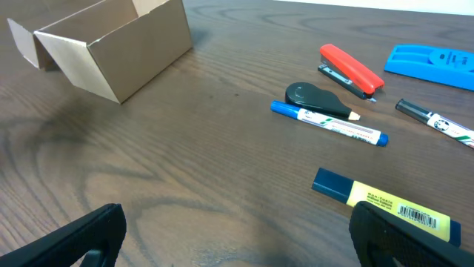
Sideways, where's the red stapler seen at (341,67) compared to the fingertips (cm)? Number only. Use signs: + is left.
-14
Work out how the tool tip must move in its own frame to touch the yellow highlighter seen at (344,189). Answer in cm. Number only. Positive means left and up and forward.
(-10, -7, 11)
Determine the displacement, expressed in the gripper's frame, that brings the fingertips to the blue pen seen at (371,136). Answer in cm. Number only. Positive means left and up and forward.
(-15, -4, 17)
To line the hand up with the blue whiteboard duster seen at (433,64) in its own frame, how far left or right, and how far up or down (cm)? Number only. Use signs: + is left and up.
(-26, 2)
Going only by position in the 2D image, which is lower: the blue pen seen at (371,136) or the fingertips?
the fingertips
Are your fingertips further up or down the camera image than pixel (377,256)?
up
